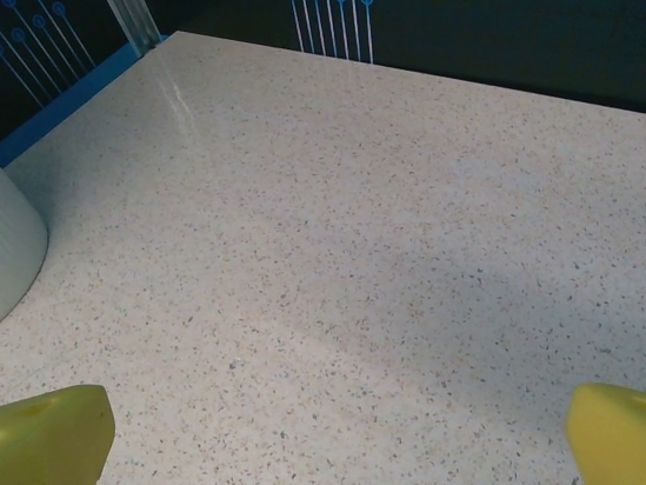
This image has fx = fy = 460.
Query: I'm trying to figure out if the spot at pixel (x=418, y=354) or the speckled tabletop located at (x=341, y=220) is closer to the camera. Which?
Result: the spot at pixel (x=418, y=354)
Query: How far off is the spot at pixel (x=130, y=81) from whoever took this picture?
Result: 0.686 m
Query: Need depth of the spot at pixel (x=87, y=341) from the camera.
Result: 0.414 m
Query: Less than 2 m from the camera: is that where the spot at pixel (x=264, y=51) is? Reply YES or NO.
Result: YES
